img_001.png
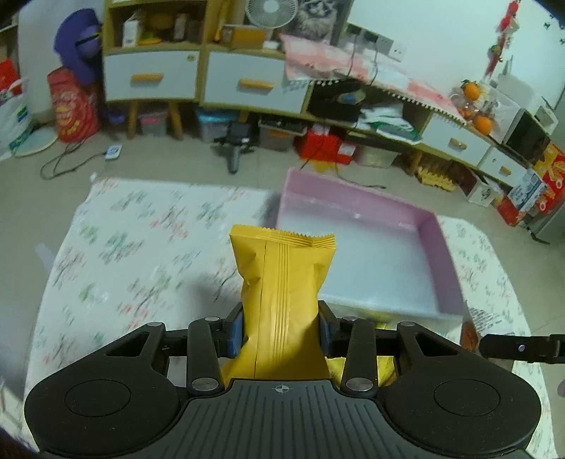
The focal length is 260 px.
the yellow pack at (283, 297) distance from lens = 13cm
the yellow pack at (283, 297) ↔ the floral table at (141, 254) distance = 22cm
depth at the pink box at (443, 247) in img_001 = 35cm
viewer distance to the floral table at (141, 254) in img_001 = 28cm
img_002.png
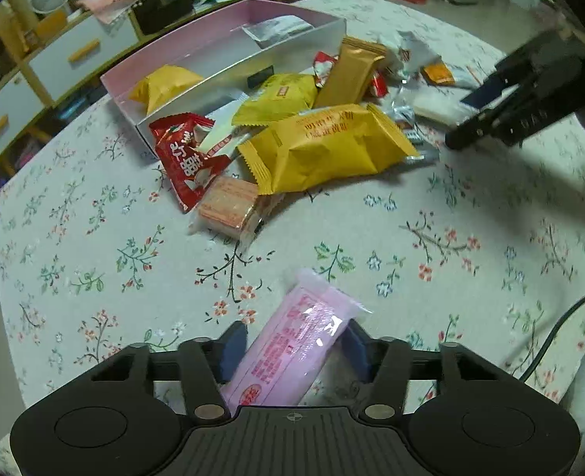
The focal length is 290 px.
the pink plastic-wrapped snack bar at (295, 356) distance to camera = 13cm
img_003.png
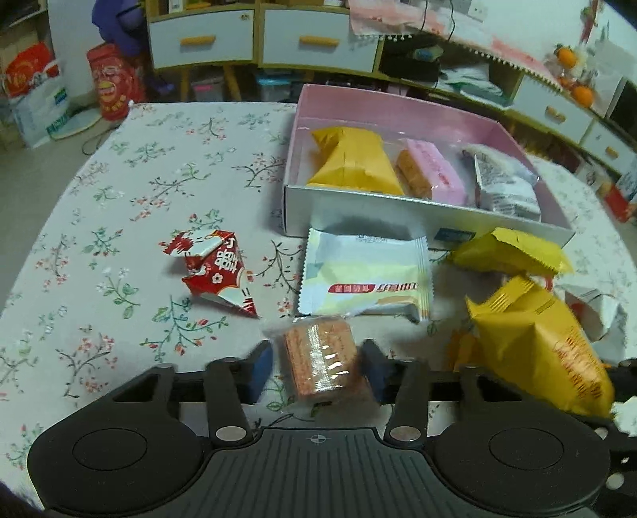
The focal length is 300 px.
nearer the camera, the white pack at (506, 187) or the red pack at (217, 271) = the red pack
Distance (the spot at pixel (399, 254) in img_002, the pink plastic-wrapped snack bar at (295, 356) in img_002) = 9cm
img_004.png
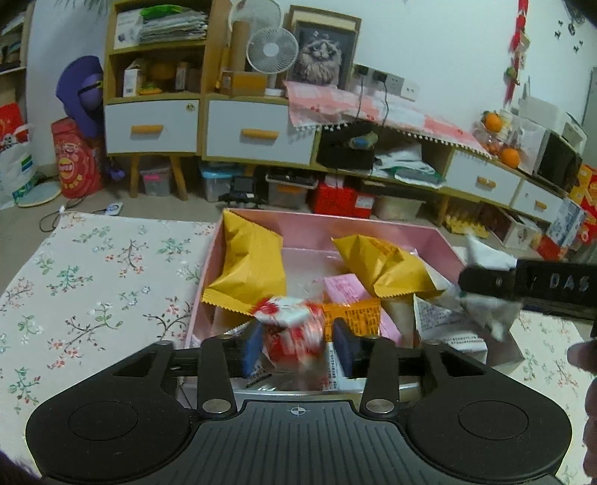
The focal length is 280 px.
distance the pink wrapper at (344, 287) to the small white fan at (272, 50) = 93cm
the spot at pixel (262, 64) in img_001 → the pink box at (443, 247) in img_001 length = 79cm
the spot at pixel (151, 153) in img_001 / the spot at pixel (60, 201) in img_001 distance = 40cm
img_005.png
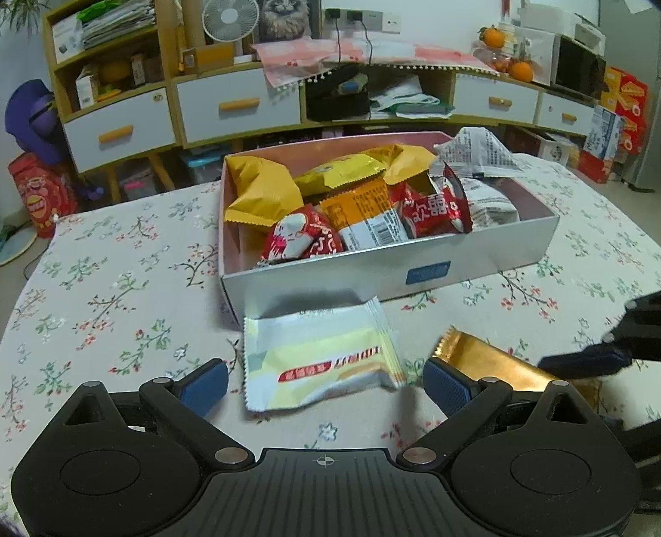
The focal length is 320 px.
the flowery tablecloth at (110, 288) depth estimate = 23cm
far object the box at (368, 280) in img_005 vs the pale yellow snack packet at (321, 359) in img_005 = the box
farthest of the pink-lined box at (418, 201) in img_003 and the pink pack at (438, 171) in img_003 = the pink pack
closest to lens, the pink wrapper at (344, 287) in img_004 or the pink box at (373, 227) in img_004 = the pink wrapper
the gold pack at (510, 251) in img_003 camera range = 14cm
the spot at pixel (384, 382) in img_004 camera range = 7cm
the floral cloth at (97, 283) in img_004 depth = 22cm
